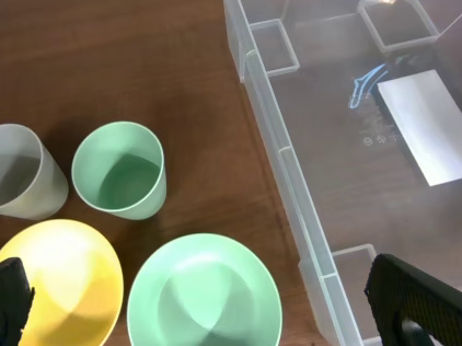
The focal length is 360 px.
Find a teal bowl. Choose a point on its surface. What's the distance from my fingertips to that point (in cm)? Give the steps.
Where the fingertips would meet: pixel (198, 275), depth ≈ 9.5 cm
Teal bowl: pixel (205, 302), depth ≈ 31.9 cm
Forward = object depth − fingertip depth = 31.9 − 9.5 = 22.4 cm
Right of the fingertips ≈ 0.3 cm
Down from the fingertips ≈ 10.4 cm
Total distance = √(forward² + right² + down²) = √(22.4² + 0.3² + 10.4²) = 24.7 cm
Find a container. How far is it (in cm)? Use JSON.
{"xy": [350, 21], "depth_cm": 43.7}
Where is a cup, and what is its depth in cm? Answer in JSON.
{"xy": [119, 182], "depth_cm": 36.6}
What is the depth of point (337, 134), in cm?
37.8
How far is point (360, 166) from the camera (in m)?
0.363
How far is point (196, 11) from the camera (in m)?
0.463
